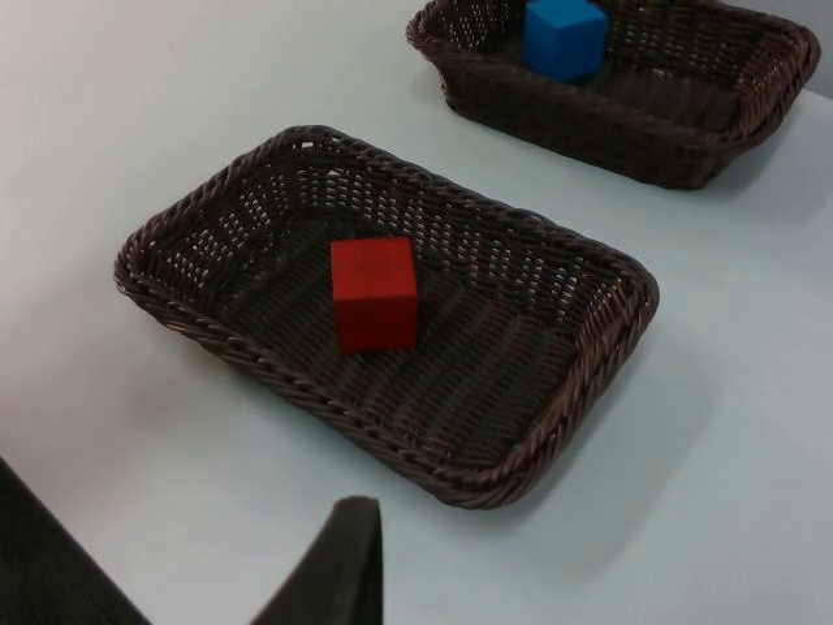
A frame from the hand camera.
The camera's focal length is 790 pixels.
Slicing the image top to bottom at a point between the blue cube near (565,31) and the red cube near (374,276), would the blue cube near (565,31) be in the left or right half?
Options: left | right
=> right
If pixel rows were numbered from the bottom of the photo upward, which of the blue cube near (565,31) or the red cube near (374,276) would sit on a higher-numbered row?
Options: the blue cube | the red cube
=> the blue cube
